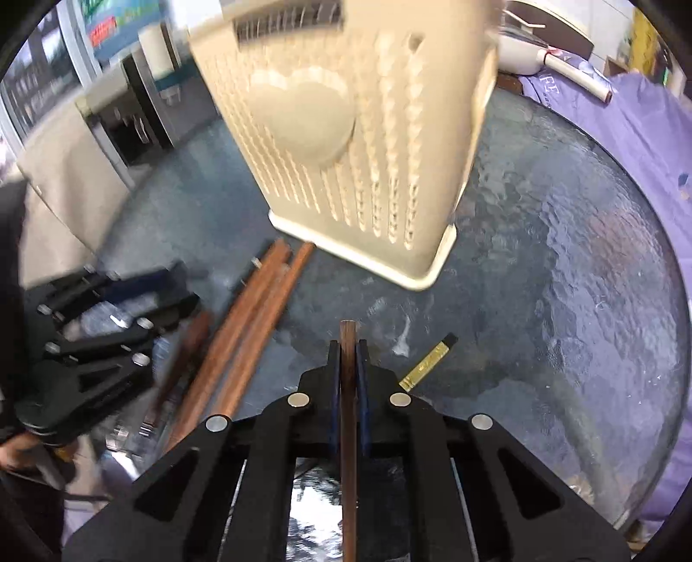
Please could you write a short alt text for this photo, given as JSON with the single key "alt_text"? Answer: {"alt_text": "A black gripper holds a slim brown stick above a round glass-topped table, with more sticks lying beside a perforated plastic container."}
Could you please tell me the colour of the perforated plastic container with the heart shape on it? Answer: Cream or pale beige
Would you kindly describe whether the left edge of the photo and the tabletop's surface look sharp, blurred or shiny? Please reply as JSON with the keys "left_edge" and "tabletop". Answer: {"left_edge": "blurred", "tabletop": "shiny, with reflections"}
What distance is point (213, 287) from the camera at? Reply in plain English. Answer: 181 mm, roughly.
How far does the camera sit from point (482, 70)? Reply in plain English. Answer: Roughly 51 mm from the viewpoint.
checking depth order, the single wooden chopstick @ (347, 346) or point (543, 201) nearer the camera? Reply in plain English. Answer: That would be the single wooden chopstick @ (347, 346).
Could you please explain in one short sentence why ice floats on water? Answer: Ice floats because it is less dense than liquid water.
Depth estimate for point (474, 273), please. Reply in plain English. Answer: Around 161 mm.
